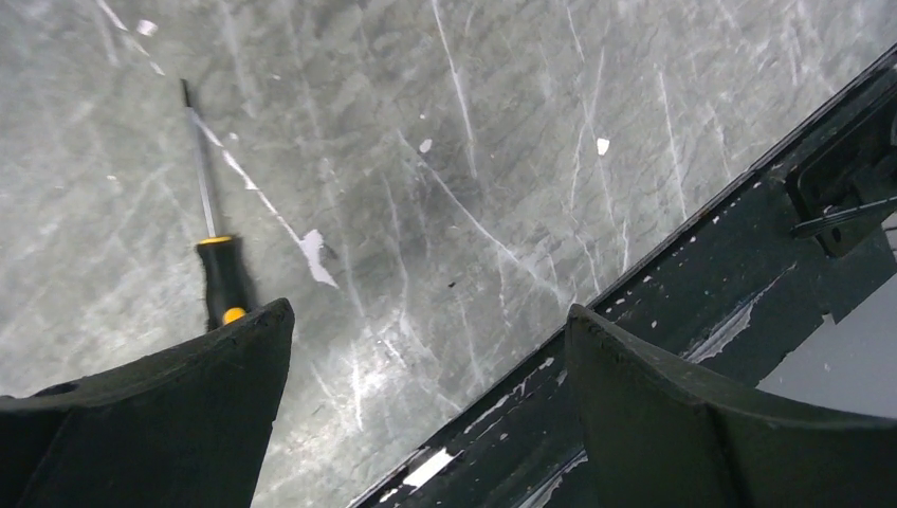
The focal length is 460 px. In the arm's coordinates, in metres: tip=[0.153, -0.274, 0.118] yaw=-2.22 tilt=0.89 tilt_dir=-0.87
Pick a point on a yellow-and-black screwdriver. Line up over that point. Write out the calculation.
Yellow-and-black screwdriver: at (219, 248)
Where the gripper would land: (389, 282)
Error right in the picture: about -0.082 m
Error up in the picture: about 0.019 m
Picture right, in the arm's axes = (cos(yaw), sin(yaw)) = (cos(-2.22), sin(-2.22)) = (-0.605, -0.797)
Picture up, in the arm's axes = (-sin(yaw), cos(yaw)) = (0.797, -0.605)
Move = error right * picture right + error up * picture up = -0.082 * (-0.605, -0.797) + 0.019 * (0.797, -0.605) = (0.065, 0.054) m
Target = tip + move = (0.153, -0.274) + (0.065, 0.054) = (0.218, -0.220) m
Distance to move = sqrt(0.065^2 + 0.054^2) = 0.085 m
Already lined up (within 0.02 m)? 0.085 >= 0.02, so no
